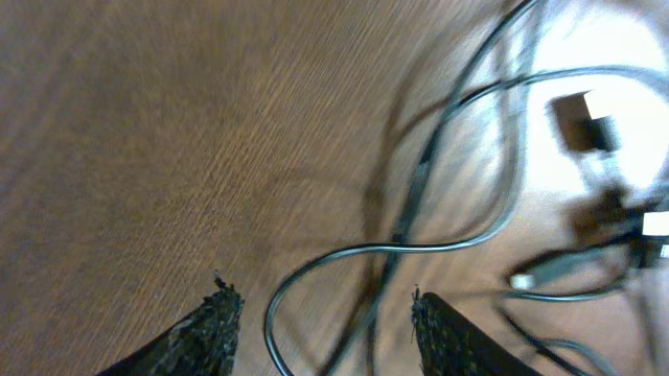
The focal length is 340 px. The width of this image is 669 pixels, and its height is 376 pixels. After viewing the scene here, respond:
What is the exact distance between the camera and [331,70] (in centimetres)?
14.6

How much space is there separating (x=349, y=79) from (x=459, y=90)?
0.050 m

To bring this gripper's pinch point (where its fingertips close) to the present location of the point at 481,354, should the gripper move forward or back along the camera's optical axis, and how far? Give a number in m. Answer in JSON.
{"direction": "back", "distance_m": 0.033}

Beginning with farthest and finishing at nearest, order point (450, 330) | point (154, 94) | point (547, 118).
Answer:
point (547, 118) → point (154, 94) → point (450, 330)

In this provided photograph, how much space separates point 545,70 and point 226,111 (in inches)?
5.75

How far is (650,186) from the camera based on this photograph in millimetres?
169

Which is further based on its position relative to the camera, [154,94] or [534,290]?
[534,290]

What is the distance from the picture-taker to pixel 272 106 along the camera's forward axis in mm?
144

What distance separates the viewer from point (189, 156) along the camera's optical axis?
142 millimetres

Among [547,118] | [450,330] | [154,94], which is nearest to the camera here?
[450,330]

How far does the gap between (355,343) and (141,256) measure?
102 mm

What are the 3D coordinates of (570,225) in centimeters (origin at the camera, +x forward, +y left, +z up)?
(16.5, -11.5, -1.8)

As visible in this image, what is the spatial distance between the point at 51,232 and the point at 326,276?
115 mm

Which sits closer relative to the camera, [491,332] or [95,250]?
[95,250]

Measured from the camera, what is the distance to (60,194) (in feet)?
0.450

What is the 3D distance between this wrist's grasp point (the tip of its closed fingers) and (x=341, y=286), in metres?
0.059

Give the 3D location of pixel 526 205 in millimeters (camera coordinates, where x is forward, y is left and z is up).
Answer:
(161, -91, -8)

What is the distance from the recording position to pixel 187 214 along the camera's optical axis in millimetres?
143

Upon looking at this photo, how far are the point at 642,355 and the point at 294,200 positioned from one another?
0.651 ft

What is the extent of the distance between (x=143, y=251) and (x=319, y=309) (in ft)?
0.261

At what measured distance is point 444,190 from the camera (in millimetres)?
156

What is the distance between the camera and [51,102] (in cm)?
13.4

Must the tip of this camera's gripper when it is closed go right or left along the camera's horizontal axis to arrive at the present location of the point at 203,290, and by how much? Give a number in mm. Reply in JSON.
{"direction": "left", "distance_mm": 56}

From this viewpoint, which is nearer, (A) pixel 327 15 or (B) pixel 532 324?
(A) pixel 327 15

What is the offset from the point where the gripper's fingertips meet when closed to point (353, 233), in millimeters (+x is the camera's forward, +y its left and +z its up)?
(57, -9, 14)

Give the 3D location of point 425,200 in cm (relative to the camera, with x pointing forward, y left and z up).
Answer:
(15.5, -4.1, -0.5)

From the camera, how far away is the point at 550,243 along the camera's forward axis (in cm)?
16.4
